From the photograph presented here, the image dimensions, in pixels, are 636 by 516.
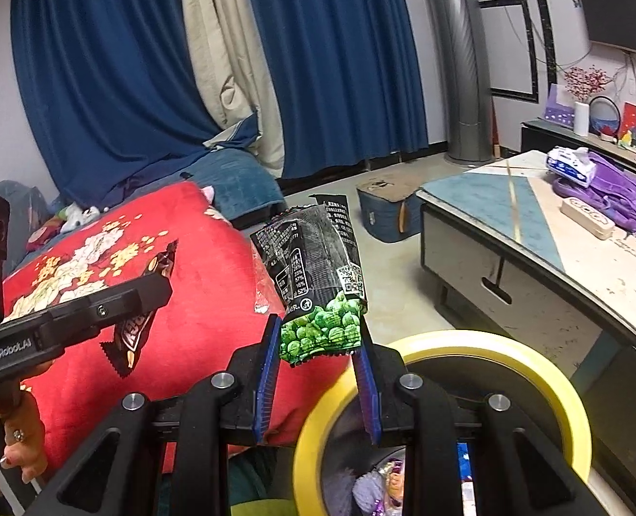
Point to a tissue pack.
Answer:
(571, 165)

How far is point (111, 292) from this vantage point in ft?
0.392

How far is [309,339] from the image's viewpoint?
0.103 m

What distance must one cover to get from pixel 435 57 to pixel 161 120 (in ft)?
6.680

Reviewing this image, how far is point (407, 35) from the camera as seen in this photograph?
1597mm

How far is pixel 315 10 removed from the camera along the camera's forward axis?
140.5cm

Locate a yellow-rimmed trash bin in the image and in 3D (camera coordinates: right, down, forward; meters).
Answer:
[557, 379], at (0.235, 0.121, 0.203)

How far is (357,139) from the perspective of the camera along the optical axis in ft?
6.505

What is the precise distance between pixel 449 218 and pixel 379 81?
61.79 inches

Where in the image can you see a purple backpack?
(610, 190)

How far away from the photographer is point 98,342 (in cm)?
27.0

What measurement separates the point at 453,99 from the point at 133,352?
2361 mm

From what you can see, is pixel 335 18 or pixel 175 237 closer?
pixel 175 237

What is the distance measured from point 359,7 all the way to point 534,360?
2151 millimetres

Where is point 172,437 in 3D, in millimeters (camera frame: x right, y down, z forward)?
(-39, 49, 63)

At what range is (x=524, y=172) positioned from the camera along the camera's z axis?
77.8 centimetres

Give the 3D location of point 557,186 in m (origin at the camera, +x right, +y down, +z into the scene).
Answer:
(0.676, -0.197, 0.618)

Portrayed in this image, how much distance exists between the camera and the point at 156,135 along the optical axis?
1.516 m

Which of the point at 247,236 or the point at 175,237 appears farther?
the point at 247,236

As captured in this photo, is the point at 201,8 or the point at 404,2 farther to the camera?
the point at 404,2

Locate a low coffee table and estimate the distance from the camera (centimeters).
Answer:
(537,233), 52.2 centimeters

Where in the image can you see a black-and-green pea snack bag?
(319, 282)
